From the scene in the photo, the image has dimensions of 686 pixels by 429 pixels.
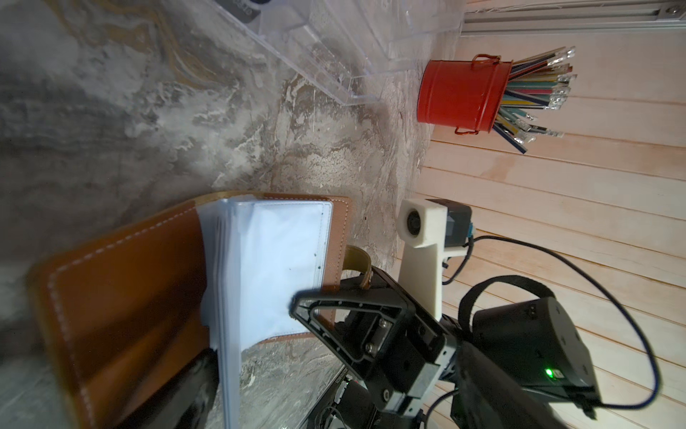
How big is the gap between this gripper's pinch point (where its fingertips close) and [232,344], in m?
0.04

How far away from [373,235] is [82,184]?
0.34 metres

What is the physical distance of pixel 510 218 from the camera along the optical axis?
1.930ft

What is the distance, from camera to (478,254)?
624 millimetres

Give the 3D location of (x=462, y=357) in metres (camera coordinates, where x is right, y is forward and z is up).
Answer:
(0.046, 0.088, -0.047)

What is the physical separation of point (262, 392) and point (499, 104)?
1.446 ft

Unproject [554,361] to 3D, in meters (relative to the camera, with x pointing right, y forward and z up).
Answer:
(0.150, 0.164, -0.089)

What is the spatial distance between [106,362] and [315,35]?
0.18 metres

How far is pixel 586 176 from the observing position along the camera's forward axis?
20.59 inches

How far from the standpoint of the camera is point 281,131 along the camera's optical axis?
151 mm

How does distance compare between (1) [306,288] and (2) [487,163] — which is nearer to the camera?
(1) [306,288]

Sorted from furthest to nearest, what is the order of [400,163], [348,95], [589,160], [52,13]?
[589,160], [400,163], [348,95], [52,13]

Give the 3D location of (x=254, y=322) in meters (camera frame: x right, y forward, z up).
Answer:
(-0.049, 0.145, -0.057)

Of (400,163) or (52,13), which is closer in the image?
(52,13)

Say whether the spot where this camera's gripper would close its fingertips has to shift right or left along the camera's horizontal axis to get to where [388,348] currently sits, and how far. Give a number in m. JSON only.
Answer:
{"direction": "right", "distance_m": 0.040}

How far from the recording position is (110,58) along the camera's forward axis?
7.8cm

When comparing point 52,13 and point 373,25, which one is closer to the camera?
point 52,13

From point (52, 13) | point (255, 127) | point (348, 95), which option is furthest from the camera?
point (348, 95)

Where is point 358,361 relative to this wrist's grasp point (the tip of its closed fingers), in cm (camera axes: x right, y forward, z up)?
(1.7, 8.2, -4.5)

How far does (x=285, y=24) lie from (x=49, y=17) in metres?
0.09

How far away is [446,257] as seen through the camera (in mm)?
181

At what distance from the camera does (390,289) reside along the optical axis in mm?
188

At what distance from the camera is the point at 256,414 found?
220 mm

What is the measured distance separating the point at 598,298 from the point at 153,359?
78.7 cm

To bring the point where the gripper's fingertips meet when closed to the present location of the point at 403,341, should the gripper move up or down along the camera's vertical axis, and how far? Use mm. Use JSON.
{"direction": "down", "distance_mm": 33}

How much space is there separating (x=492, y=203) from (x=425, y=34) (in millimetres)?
427

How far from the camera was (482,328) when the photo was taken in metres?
0.20
